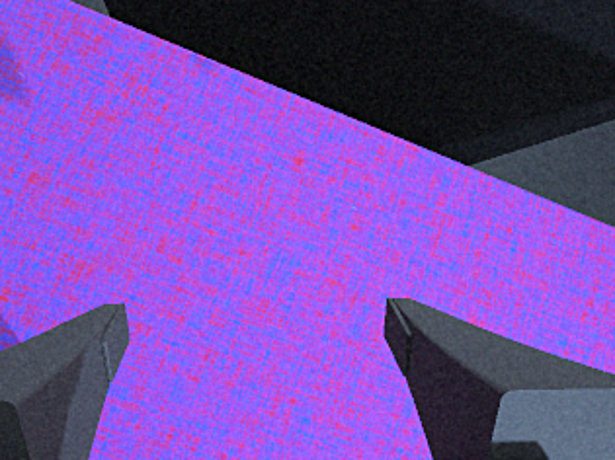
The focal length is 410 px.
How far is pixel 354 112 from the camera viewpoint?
0.973m

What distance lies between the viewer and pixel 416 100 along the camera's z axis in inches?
32.86

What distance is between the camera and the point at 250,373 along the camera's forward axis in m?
0.187

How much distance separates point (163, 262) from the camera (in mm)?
180

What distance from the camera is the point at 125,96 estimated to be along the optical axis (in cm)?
17.8

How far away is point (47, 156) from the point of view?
0.554 ft

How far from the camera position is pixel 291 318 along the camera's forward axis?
193 millimetres

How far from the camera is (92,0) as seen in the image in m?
0.876

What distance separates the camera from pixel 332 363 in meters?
0.196

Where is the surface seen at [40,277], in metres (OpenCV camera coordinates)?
(-0.118, 0.021, 0.167)

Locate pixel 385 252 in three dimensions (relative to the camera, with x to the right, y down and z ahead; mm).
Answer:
(36, 10, 205)
